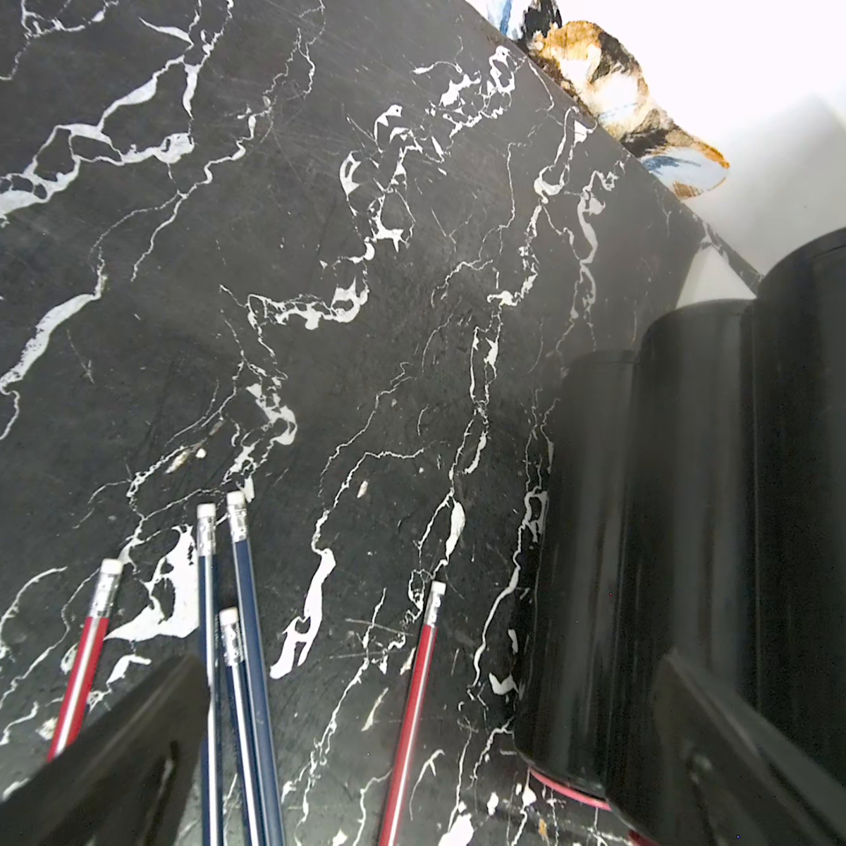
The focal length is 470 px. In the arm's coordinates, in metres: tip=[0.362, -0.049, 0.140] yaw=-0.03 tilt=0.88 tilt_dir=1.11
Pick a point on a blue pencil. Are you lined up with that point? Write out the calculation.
Blue pencil: pixel (258, 697)
Where the gripper would land, going straight down: (300, 623)
Gap right in the picture ≈ -0.015 m
Gap up in the picture ≈ -0.024 m
Picture right, in the arm's axes = (cos(yaw), sin(yaw)) = (cos(-0.03), sin(-0.03)) = (1.000, -0.030)
Picture up, in the arm's axes = (-sin(yaw), cos(yaw)) = (0.030, 1.000)
Move = gap right × picture right + gap up × picture up = -0.015 × (1.000, -0.030) + (-0.024) × (0.030, 1.000) = (-0.016, -0.024) m
Target = tip + move = (0.362, -0.049) + (-0.016, -0.024) = (0.346, -0.073) m
Length of the move = √((-0.016)² + (-0.024)²) = 0.029 m
Lined up (within 0.02 m)? 0.029 ≥ 0.02, so no
